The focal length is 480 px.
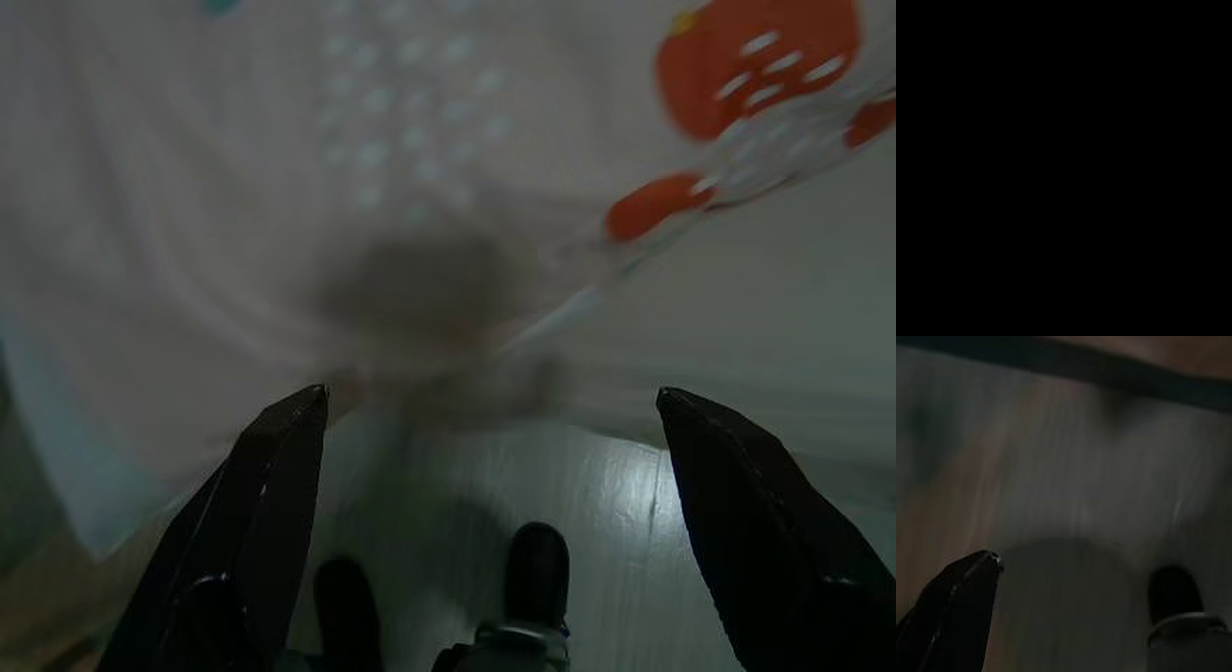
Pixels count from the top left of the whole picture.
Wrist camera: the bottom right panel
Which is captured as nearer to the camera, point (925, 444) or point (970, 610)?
point (970, 610)

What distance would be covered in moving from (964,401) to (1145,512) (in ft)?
0.942

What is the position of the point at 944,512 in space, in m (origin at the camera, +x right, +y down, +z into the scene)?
(-0.161, 0.013, 0.668)

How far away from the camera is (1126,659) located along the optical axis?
63.1 cm

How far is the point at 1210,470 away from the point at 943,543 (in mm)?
373

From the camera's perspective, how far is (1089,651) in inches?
25.13

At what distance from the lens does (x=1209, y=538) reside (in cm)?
61.9

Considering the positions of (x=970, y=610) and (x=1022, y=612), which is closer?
(x=970, y=610)

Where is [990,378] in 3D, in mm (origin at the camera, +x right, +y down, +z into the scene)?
(-97, -169, 659)

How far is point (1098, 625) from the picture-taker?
63.8 centimetres

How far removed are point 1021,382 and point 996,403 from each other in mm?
44

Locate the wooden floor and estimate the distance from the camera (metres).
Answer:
(1080,495), 0.644 metres

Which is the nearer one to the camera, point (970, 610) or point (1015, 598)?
point (970, 610)

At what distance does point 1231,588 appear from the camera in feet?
2.011

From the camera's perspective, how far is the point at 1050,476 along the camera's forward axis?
649mm

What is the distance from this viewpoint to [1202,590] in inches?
24.41

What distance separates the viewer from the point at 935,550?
2.195 feet

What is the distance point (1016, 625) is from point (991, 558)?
0.569 m
